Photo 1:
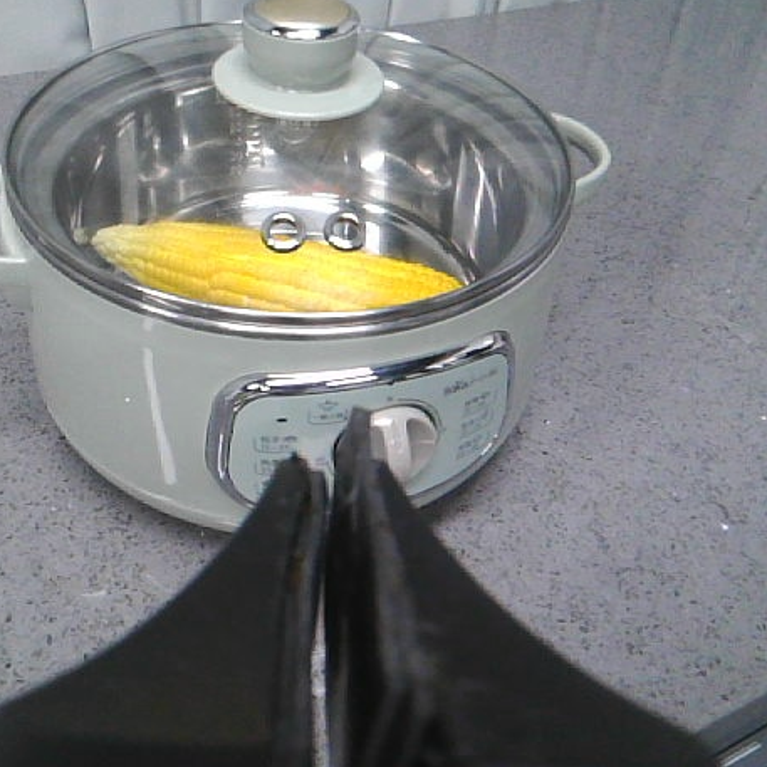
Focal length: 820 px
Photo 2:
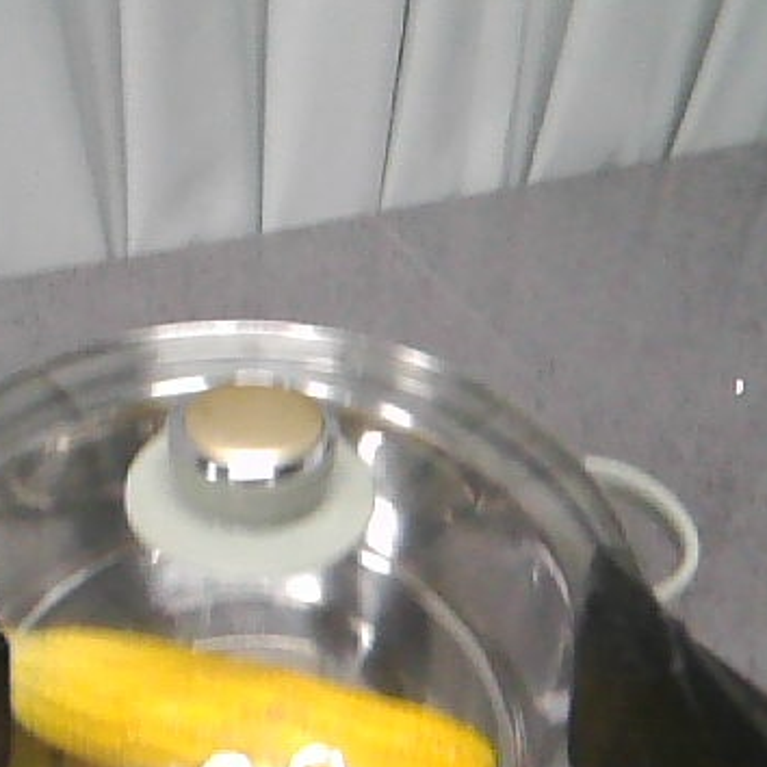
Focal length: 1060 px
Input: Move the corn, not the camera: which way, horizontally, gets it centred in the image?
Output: right
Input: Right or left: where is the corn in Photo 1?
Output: left
